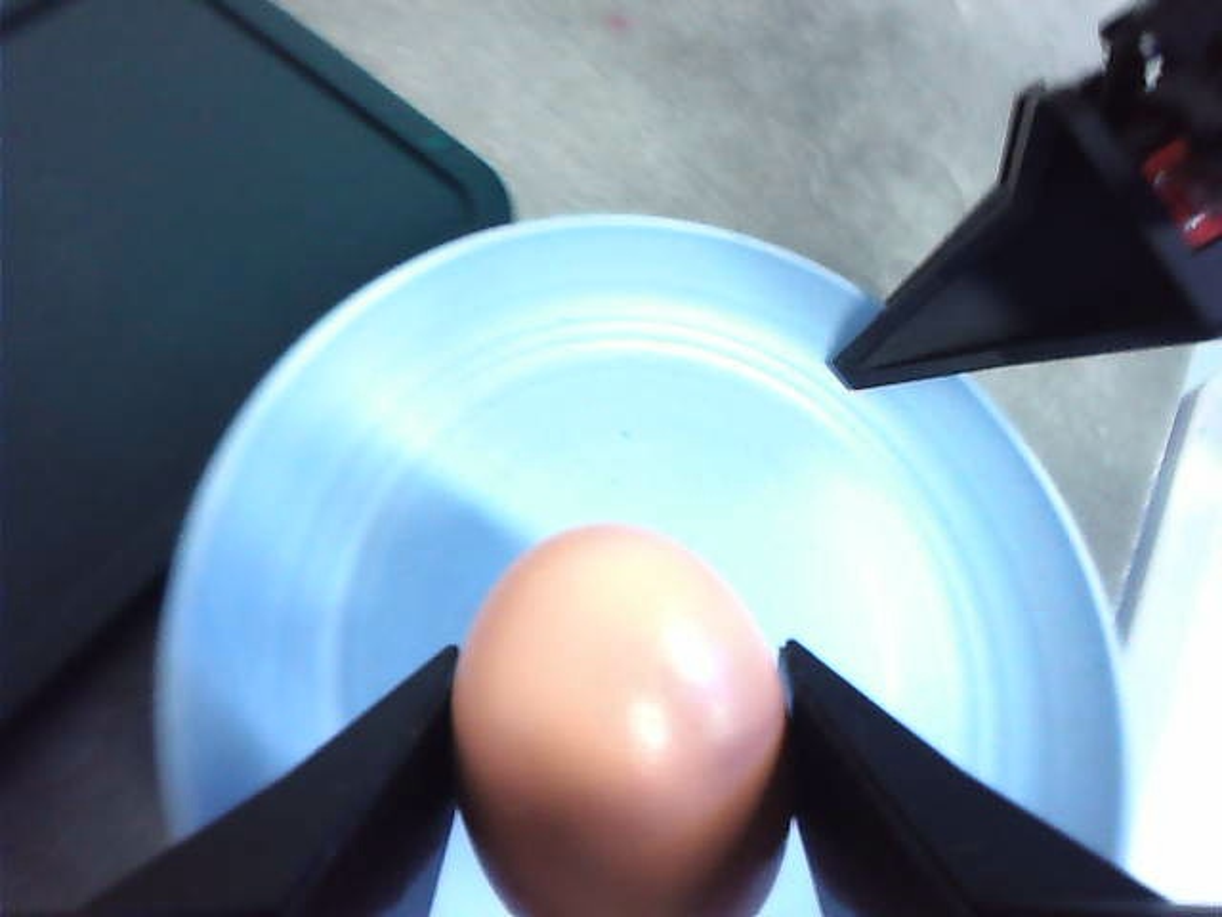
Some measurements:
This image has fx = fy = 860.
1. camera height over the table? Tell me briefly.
It's 22.2 centimetres up.
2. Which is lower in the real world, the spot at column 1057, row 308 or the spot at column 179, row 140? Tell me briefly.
The spot at column 179, row 140 is lower.
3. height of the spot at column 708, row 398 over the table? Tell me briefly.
It's 2.8 centimetres up.
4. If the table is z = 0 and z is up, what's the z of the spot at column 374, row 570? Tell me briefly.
Its height is 1.9 centimetres.
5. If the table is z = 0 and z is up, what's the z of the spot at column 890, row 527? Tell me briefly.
Its height is 3.2 centimetres.
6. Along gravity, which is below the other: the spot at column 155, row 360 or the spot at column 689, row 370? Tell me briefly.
It's the spot at column 155, row 360.
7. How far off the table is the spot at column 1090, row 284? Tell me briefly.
Its height is 10.5 centimetres.
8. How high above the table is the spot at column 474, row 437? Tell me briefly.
Its height is 2.1 centimetres.
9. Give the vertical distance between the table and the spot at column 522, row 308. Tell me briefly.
It's 4.1 centimetres up.
